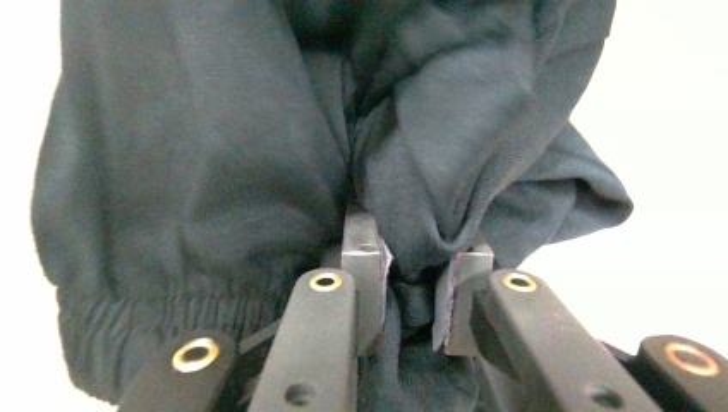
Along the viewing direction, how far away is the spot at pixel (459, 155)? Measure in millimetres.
approximately 78 millimetres
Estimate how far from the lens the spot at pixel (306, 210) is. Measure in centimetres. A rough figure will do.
approximately 9 centimetres
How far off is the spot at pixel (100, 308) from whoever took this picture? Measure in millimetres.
approximately 102 millimetres
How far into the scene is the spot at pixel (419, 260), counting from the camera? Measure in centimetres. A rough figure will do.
approximately 8 centimetres
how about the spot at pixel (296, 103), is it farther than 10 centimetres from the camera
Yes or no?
no
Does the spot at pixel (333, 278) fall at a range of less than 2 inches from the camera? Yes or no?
no
